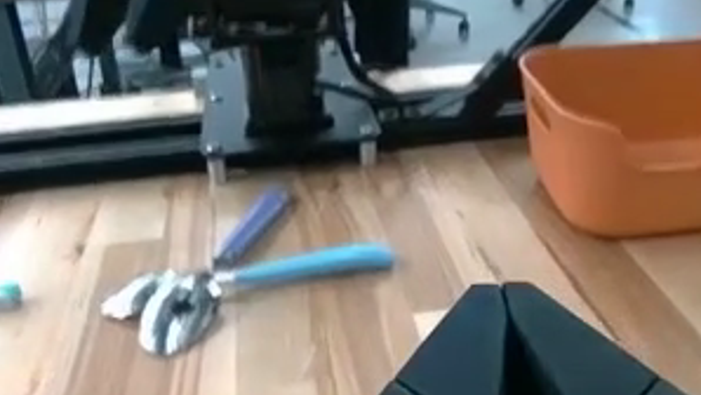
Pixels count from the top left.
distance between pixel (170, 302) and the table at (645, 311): 24.3 cm
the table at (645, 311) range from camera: 37.2 cm
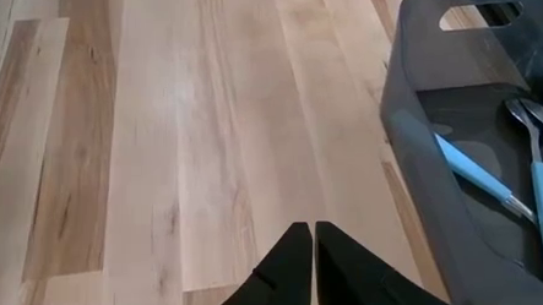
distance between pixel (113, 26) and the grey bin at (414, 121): 26.0 cm
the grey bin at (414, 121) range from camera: 22.6 cm
